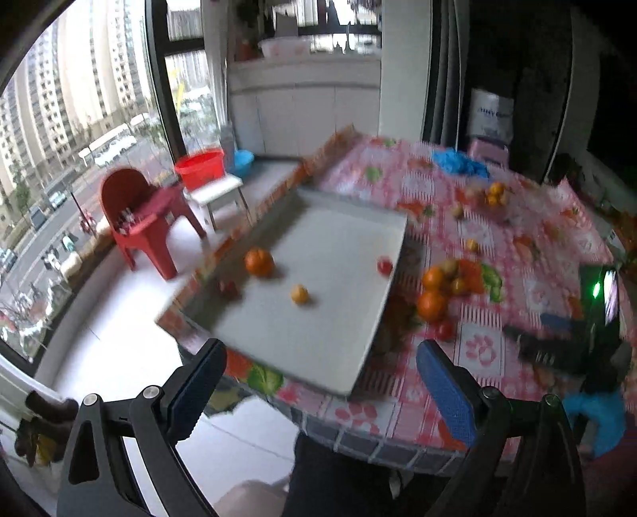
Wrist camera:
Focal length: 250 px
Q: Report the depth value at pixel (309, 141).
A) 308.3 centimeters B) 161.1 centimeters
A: B
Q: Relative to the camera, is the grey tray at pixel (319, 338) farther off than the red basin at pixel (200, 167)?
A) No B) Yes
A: A
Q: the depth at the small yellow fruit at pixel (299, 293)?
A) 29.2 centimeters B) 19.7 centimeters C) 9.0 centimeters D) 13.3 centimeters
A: A
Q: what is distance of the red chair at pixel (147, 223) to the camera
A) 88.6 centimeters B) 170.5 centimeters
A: A
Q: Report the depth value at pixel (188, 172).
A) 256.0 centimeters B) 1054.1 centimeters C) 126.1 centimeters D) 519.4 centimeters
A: C
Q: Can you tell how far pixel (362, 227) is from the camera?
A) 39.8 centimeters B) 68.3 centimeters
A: A
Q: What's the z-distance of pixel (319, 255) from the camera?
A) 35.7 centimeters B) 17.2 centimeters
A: A
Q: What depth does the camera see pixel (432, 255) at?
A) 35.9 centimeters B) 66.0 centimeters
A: A
